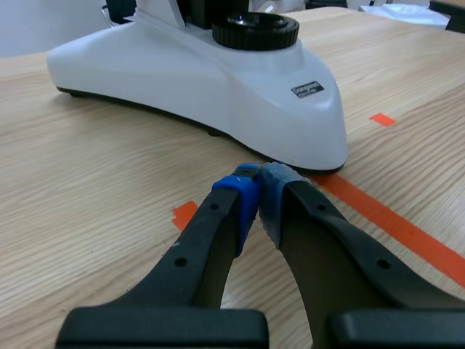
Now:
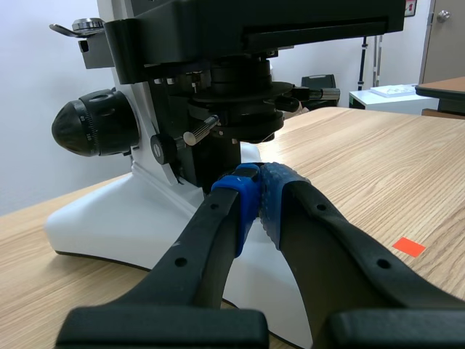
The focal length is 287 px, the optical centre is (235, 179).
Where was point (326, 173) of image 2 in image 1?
[322, 61]
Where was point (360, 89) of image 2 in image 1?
[371, 4]
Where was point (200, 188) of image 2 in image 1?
[209, 30]
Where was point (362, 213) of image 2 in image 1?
[348, 94]
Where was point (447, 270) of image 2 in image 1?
[409, 137]
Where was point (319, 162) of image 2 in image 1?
[317, 52]
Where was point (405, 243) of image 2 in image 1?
[380, 117]
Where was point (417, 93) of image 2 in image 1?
[430, 7]
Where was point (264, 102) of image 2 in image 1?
out of view
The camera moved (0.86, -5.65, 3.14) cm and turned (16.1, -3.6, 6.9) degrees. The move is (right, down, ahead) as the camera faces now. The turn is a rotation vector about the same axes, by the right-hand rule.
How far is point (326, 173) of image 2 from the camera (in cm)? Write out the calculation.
In image 1: (322, 61)
Lens distortion: small
With the camera's turn undone = (322, 61) rotated by (-16.1, 3.6, -6.9) degrees = (325, 136)
Shift in y = 136 − 173 = -37 px
Pixels from centre = 136 − 179 = -43 px
Depth = (focal length × move down − pixels from centre × move ahead) ÷ shift = (287 × (-5.65) − (-43) × 3.14) ÷ (-37) = (-1621.55 − (-135.02)) ÷ (-37) = -1486.53 ÷ (-37) = 40.2 cm
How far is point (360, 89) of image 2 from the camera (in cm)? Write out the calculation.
In image 1: (371, 4)
Lens distortion: small
With the camera's turn undone = (371, 4) rotated by (-16.1, 3.6, -6.9) degrees = (360, 83)
Shift in y = 83 − 89 = -6 px, too small to triangulate
Estimated depth ≈ 244.2 cm
